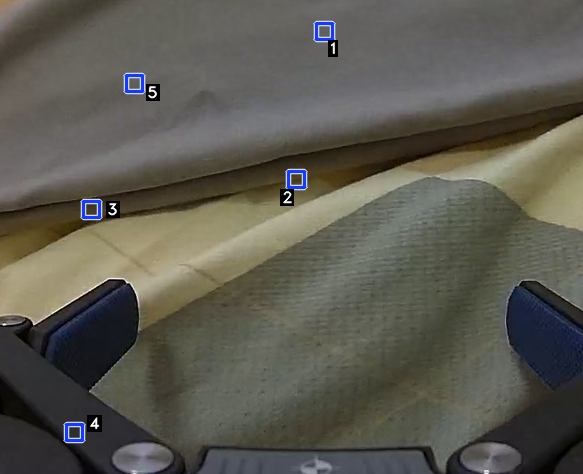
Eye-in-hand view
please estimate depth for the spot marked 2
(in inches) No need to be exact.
8
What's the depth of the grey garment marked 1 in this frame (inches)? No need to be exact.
9
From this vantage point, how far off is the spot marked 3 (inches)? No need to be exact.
8
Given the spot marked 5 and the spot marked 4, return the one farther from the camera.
spot marked 5
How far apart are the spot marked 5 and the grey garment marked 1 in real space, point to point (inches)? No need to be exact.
3
